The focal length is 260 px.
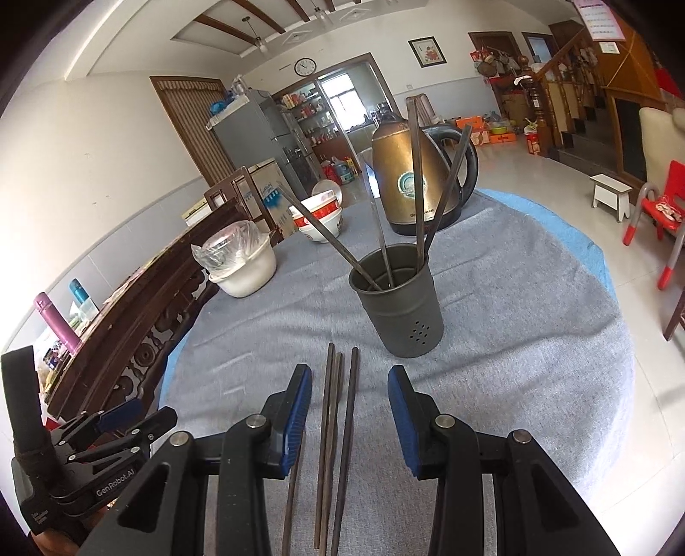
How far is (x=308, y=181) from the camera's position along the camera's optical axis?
2.98 metres

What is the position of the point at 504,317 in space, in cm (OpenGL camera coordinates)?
(17.7, -1.8, -26.0)

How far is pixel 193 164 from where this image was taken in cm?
200.1

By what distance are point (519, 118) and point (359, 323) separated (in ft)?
15.53

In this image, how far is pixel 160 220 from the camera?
62.02 inches

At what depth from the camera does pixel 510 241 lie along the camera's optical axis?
0.35 metres

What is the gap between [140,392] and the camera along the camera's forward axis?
44.7cm

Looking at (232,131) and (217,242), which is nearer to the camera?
(217,242)

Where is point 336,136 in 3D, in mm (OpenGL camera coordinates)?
(-181, 2812, -3849)

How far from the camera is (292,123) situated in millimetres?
3108

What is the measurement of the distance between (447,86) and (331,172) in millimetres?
2559

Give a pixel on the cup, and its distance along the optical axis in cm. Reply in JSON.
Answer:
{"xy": [400, 300], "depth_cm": 22.8}

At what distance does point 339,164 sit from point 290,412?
430.5cm

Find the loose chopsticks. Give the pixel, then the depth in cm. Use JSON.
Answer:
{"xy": [332, 423], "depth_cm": 25.2}

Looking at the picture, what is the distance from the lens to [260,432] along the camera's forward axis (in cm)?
7.1

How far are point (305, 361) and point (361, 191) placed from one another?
3.19 metres

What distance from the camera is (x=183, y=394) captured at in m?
0.40

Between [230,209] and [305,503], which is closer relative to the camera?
[305,503]

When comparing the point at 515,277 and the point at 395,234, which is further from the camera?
the point at 395,234
